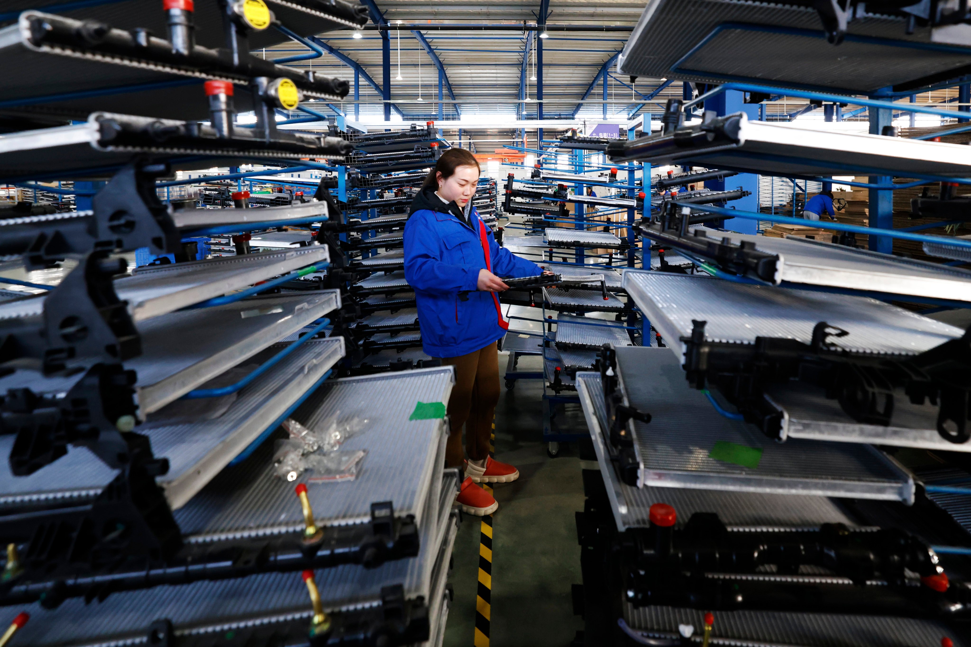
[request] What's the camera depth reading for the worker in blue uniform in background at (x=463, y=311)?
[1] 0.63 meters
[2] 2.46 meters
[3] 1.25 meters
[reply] [2] 2.46 meters
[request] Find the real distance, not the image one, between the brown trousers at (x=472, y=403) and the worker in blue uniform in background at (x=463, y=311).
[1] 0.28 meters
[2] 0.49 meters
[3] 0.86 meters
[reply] [2] 0.49 meters
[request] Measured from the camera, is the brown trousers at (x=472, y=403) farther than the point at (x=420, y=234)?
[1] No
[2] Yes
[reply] [2] Yes
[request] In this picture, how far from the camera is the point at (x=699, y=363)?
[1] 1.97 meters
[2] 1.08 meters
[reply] [2] 1.08 meters
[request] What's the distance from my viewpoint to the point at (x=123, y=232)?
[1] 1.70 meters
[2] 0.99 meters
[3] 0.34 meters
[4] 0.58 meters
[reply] [2] 0.99 meters
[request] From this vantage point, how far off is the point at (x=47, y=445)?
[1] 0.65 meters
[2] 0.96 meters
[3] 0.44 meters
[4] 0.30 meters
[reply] [2] 0.96 meters
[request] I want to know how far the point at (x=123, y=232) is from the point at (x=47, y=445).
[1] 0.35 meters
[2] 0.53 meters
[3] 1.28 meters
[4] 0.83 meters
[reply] [1] 0.35 meters
